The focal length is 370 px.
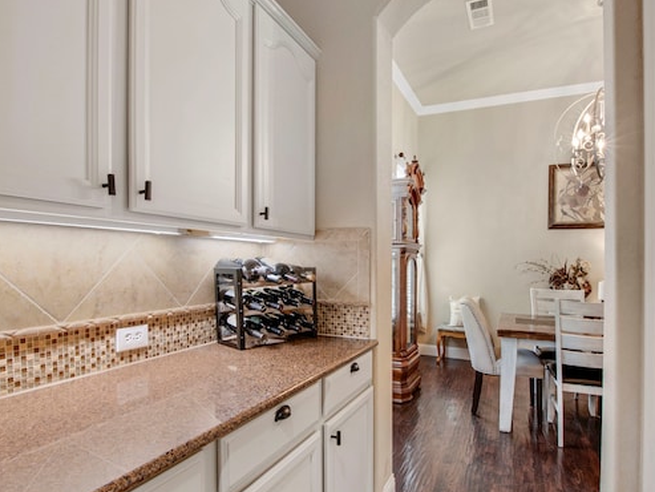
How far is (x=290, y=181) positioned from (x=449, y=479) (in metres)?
1.94

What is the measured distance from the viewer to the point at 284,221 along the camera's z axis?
1.70 m

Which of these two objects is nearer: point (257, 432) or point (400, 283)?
point (257, 432)

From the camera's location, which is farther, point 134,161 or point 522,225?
point 522,225

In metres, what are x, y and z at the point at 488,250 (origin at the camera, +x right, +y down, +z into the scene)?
(2.02, 0.07, 4.58)

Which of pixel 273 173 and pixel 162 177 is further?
pixel 273 173

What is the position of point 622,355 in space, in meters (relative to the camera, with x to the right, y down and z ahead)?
(1.09, 0.41, 1.32)

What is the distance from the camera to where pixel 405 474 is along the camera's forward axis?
2.19 meters

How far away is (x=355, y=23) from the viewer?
1920 mm

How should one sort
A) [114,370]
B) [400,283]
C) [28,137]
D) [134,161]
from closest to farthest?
1. [28,137]
2. [134,161]
3. [114,370]
4. [400,283]

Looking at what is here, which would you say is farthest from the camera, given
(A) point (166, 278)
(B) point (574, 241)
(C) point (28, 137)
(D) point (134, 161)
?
(B) point (574, 241)

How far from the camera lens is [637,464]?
129 centimetres

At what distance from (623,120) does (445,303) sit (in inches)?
144

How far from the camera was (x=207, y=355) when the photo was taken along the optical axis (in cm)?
148

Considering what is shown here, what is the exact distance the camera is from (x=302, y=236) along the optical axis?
184 centimetres

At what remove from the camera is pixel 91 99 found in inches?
38.2

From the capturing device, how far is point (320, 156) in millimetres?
1970

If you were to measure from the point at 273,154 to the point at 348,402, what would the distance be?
1109 millimetres

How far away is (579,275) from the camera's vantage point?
13.4 ft

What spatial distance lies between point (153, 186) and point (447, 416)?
2.87m

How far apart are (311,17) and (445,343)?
3976 millimetres

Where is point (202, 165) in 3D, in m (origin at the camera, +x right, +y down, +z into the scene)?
(-0.43, -0.28, 1.30)

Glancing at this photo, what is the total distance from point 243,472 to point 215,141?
1.06 meters
